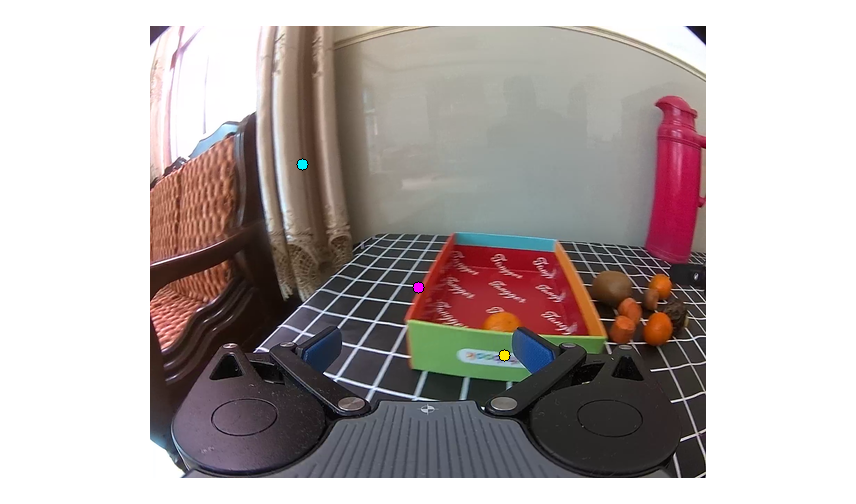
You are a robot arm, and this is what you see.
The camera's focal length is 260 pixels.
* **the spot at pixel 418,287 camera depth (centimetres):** 37.1
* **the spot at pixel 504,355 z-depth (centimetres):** 19.1
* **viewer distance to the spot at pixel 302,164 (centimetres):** 51.8
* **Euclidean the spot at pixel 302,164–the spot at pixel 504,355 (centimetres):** 56.6
